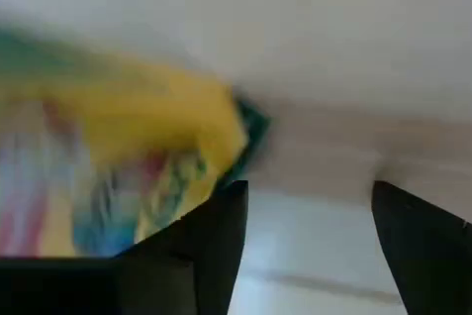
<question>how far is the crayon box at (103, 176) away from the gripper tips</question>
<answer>approx. 8.2 cm</answer>
